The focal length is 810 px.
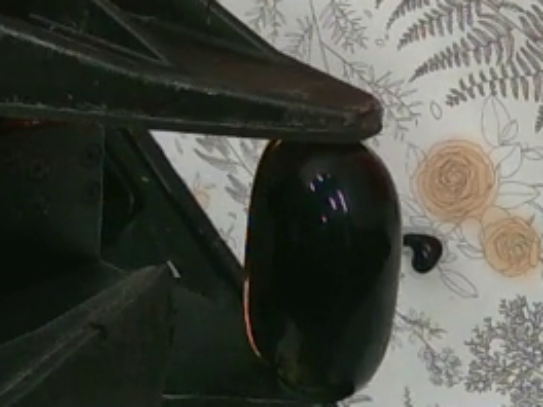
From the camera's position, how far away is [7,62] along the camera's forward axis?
136 mm

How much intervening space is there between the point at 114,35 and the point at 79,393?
2.92 inches

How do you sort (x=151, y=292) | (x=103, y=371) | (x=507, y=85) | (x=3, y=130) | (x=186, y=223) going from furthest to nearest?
(x=186, y=223) → (x=507, y=85) → (x=3, y=130) → (x=151, y=292) → (x=103, y=371)

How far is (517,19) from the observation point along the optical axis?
0.372 meters

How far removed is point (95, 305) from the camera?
0.410 ft

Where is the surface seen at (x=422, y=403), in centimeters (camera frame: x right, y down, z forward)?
(7.1, 9.4, 37.7)

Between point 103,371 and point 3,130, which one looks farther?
point 3,130

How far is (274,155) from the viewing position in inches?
6.14

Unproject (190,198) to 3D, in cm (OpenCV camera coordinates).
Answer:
(-4.3, -0.3, 44.8)

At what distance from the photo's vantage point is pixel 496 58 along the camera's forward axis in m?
0.374

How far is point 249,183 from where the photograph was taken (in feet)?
1.403

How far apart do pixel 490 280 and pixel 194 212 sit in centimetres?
16.5

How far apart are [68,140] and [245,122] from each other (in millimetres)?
72

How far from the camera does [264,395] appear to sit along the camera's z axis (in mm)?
165

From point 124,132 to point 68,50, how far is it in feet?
1.108

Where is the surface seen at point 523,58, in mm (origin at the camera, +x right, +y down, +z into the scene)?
(119, -69, 369)

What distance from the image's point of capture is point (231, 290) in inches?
17.01

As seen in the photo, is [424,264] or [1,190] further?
[424,264]

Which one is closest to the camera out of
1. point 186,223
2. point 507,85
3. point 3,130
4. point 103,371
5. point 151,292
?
point 103,371

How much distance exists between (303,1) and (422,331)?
181 millimetres

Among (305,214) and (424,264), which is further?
(424,264)

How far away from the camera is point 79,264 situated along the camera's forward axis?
21.4 centimetres

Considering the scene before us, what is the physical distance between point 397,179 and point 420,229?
27mm
